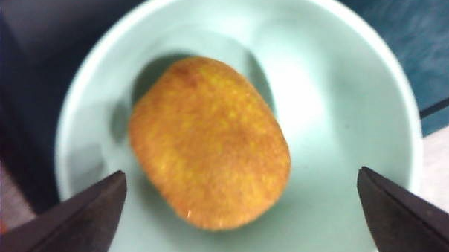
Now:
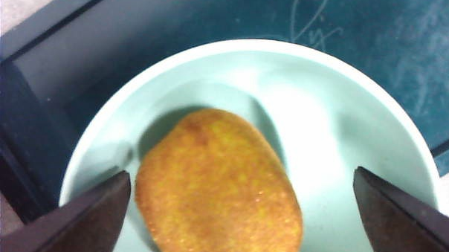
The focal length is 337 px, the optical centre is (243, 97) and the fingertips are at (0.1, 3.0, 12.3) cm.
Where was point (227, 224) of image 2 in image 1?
[221, 157]
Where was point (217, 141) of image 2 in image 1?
[206, 82]
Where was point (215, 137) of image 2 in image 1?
[203, 78]
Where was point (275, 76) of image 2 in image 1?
[268, 24]
